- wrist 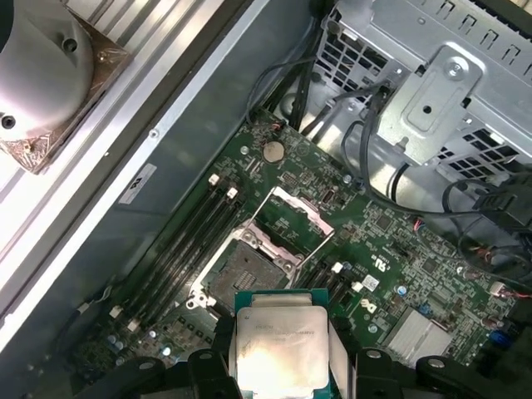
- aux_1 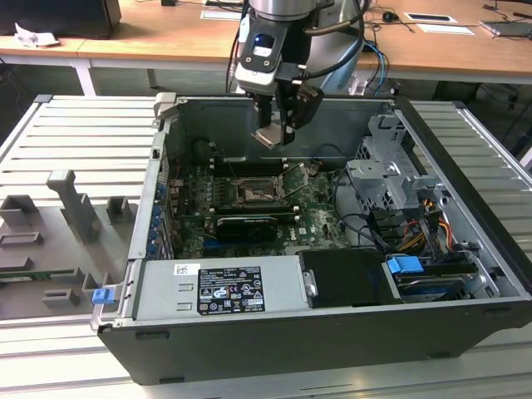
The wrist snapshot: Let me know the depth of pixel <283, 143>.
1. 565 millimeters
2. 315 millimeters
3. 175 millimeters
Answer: 2
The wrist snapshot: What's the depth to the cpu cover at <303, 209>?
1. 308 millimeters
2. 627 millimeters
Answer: 1
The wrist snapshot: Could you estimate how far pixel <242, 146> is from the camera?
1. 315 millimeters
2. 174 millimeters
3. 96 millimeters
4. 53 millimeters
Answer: 1
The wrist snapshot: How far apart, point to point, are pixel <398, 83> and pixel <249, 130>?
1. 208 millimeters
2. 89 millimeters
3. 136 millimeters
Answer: 3
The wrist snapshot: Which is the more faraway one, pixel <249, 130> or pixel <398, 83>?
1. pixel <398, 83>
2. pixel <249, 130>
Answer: 2
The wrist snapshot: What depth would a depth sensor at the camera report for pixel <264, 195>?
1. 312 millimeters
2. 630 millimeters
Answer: 1
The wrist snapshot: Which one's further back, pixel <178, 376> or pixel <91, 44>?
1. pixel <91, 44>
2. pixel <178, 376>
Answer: 1
